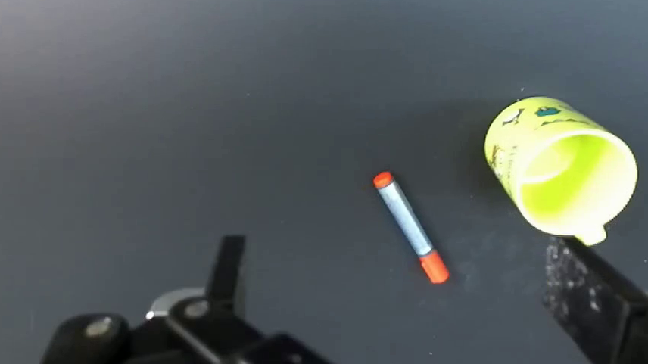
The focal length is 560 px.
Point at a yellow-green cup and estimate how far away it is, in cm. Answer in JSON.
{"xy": [563, 164], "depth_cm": 48.7}
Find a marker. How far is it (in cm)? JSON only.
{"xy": [388, 189], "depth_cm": 50.8}
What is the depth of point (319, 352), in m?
0.613
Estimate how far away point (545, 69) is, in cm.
47.5
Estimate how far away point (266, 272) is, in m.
0.573
